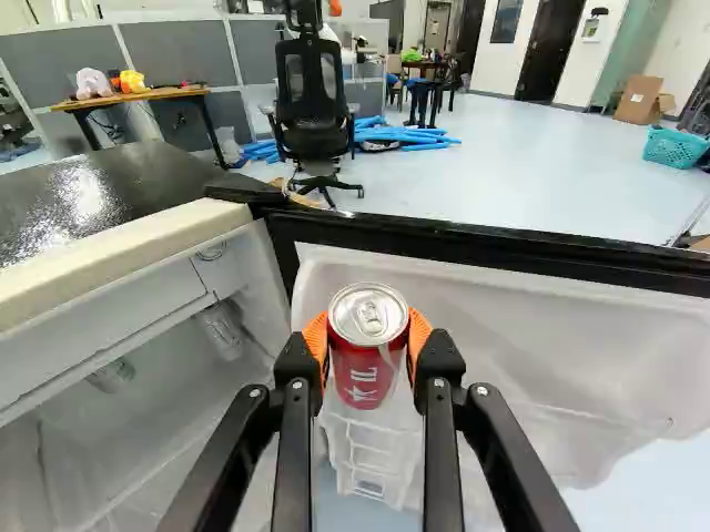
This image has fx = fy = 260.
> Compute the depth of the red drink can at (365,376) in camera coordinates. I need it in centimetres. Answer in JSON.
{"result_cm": 18.4}
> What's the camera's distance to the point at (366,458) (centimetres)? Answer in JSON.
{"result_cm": 47.2}
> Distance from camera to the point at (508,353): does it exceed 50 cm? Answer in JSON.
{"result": false}
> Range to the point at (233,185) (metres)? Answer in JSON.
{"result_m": 0.276}
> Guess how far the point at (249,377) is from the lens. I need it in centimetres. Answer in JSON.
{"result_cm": 60.2}
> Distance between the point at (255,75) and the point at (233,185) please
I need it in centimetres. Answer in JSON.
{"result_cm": 315.0}
